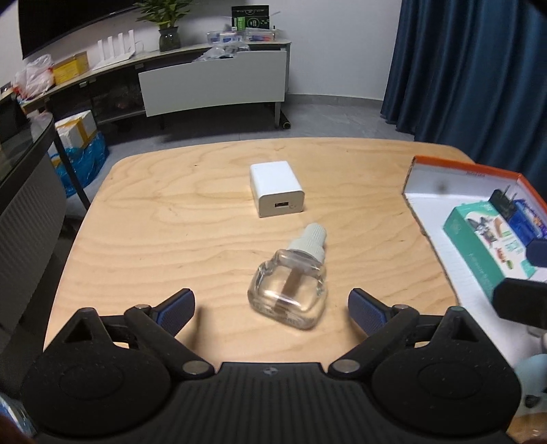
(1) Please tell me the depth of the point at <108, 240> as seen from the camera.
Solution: Roughly 20.1cm.
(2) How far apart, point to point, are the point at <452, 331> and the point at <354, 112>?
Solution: Roughly 163.7cm.
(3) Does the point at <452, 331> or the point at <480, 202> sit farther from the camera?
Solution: The point at <480, 202>.
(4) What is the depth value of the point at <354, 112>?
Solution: Roughly 142.1cm.
